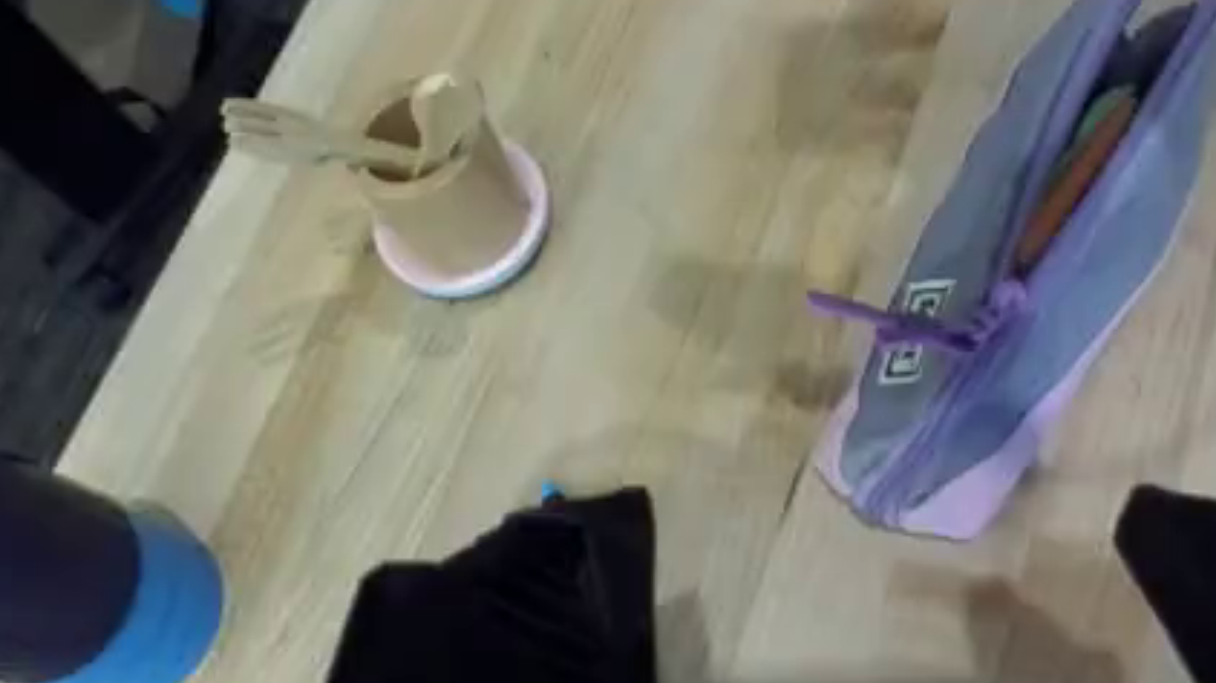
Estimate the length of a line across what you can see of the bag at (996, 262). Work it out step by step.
True span ~ 21.1 cm
Edge pixels: (847, 497), (1153, 19)
Apparent span = sqrt((1153 - 847)**2 + (497 - 19)**2) = 568 px
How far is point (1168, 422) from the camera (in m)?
0.400
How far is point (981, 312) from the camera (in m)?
0.324
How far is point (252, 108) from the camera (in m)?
0.385
